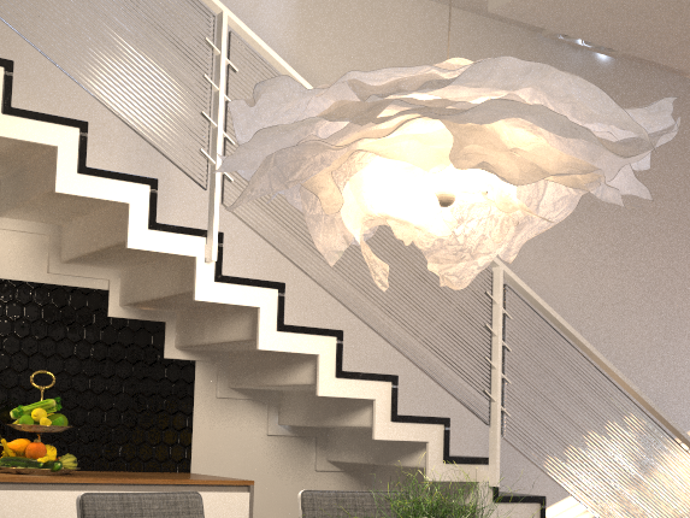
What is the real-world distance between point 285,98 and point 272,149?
0.14m

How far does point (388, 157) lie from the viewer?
2441 mm

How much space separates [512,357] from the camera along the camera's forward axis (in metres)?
4.93

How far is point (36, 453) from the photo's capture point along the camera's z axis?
4120mm

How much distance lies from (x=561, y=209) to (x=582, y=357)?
2.63 metres

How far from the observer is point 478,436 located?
6018 millimetres

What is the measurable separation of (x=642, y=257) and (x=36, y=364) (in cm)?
404

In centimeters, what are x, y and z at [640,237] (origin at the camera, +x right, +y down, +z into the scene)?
(185, -13, 697)

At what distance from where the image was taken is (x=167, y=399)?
194 inches

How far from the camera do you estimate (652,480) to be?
537 cm

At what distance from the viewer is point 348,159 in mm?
2645

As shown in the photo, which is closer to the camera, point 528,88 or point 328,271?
point 528,88

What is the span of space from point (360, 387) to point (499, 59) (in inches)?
98.0

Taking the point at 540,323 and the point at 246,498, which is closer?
the point at 246,498

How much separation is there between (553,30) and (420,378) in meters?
2.13

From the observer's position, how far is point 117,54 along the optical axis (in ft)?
13.0

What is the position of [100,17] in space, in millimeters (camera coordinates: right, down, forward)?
(-906, -894, 3945)

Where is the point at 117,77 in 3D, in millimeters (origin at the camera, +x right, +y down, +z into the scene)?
(-847, -675, 3956)

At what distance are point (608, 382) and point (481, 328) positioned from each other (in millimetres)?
842

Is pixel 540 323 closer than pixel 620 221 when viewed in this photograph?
Yes

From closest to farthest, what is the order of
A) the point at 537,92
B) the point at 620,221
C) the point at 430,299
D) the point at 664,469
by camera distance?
the point at 537,92 → the point at 430,299 → the point at 664,469 → the point at 620,221

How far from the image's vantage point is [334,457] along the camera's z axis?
533 centimetres

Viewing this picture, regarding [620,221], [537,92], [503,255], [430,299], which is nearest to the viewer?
[537,92]
